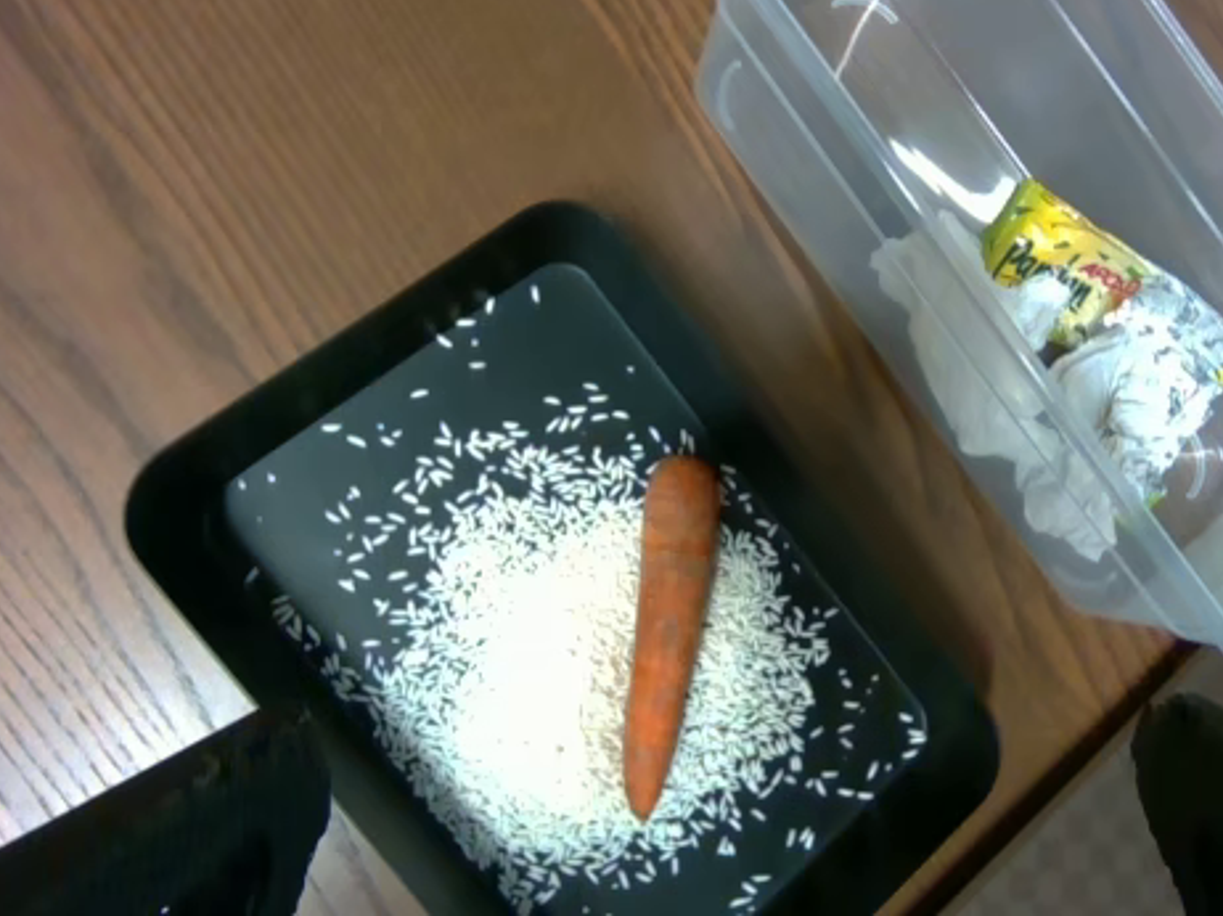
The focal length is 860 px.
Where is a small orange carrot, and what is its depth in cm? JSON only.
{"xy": [681, 504], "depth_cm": 31.1}
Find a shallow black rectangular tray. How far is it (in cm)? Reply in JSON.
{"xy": [186, 546], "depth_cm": 28.7}
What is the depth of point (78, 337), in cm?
29.6
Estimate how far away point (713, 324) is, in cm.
35.1
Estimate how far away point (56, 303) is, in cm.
29.6
